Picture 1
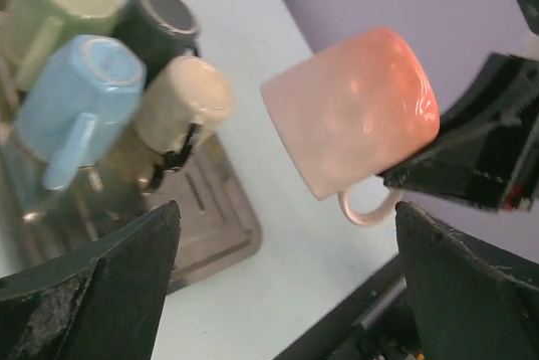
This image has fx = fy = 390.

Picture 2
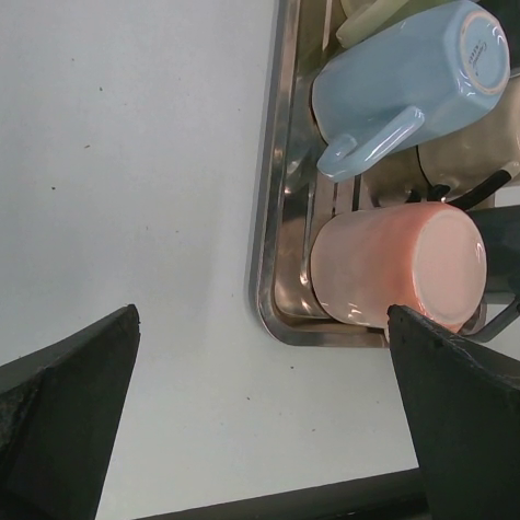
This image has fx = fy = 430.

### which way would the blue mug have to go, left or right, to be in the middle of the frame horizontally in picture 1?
right

